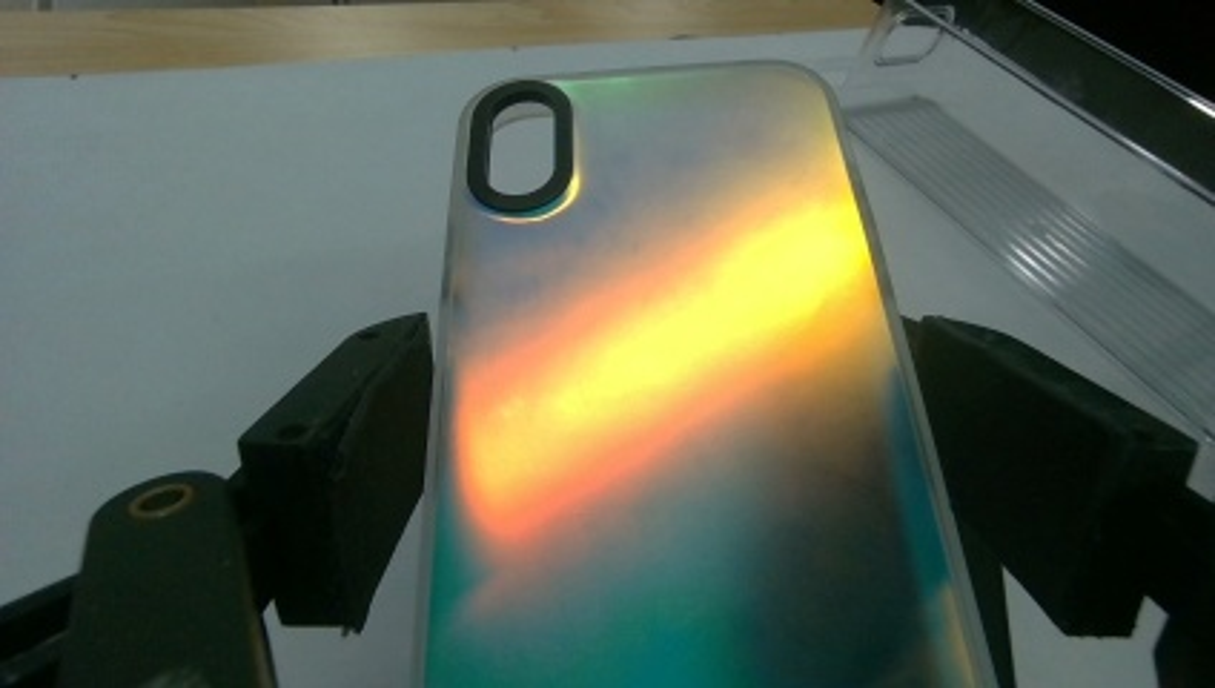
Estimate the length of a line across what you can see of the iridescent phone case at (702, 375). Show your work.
Physical size: about 6.3 cm
Edge pixels: (442, 375), (909, 375)
Apparent size = 909 - 442 = 467 px
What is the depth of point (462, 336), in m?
0.085
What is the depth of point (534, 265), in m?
0.089
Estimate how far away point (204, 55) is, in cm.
32.2
